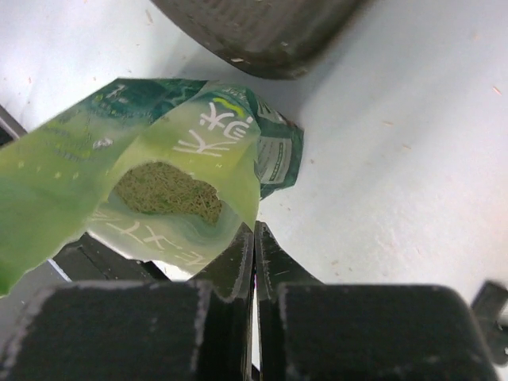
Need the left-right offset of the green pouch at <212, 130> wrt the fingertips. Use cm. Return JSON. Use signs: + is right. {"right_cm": -2.3}
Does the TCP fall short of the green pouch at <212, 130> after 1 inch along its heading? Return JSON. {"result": true}
